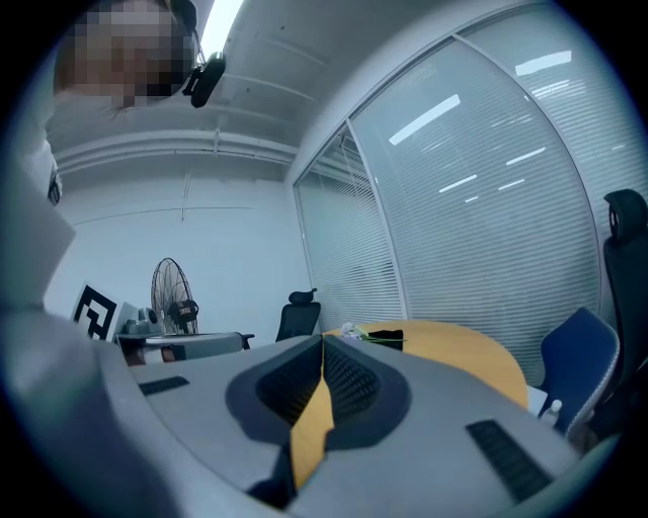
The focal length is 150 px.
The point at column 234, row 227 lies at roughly 164 cm from the camera.
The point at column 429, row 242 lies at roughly 74 cm from the camera.
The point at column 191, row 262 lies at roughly 131 cm from the camera.
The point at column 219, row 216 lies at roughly 157 cm from the camera.
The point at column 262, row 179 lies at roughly 199 cm from the camera.
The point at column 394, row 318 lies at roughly 93 cm from the camera.
